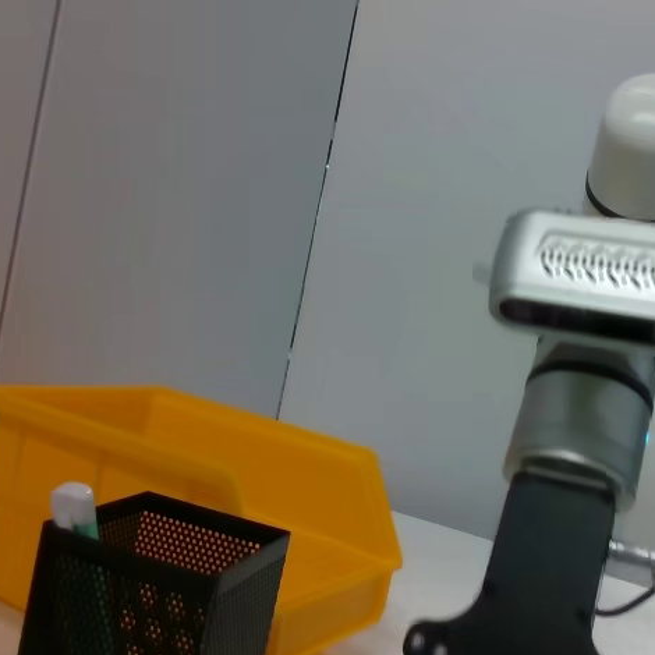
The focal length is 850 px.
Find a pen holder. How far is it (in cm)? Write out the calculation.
Location: (135, 587)
Endpoints: (31, 580), (280, 580)
Size in the image = 280 − 31 = 249 px
Real size ≈ 9.6 cm
Distance = focal length × real size / size in the image = 850 × 9.6 / 249 = 32.8 cm
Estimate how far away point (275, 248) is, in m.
0.875
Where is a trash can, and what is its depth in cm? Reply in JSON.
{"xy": [261, 474], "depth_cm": 55.3}
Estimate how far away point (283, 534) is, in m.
0.364
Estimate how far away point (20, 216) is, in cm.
56.2
